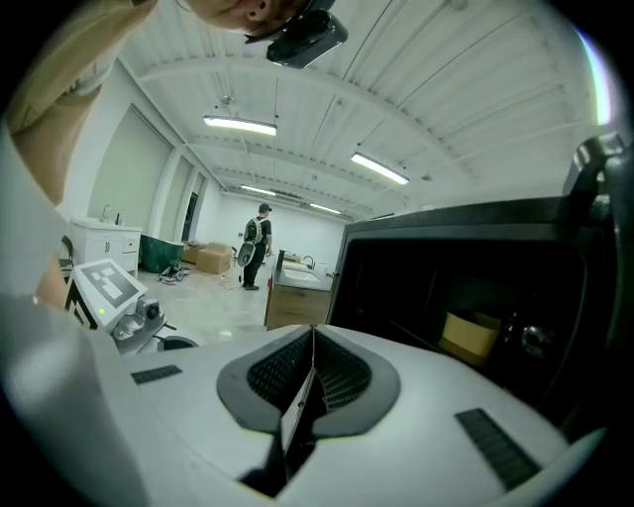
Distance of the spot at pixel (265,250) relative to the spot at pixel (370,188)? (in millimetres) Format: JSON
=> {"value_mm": 2885}
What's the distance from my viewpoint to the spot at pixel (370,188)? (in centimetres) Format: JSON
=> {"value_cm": 351}
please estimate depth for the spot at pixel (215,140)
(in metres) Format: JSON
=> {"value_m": 2.51}
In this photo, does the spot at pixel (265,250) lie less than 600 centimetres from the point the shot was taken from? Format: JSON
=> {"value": true}
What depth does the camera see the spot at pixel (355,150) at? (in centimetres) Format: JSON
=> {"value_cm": 246}
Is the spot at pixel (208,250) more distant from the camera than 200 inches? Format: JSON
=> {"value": false}
